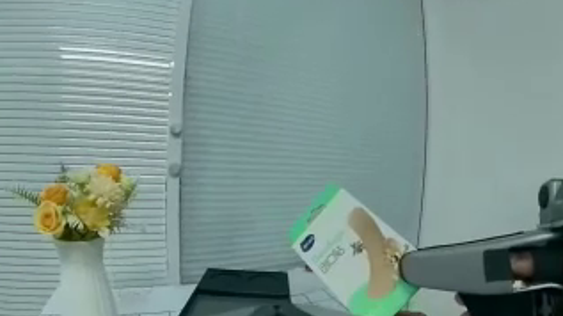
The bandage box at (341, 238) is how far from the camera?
21.3 centimetres.
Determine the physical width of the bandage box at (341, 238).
6.8 centimetres.
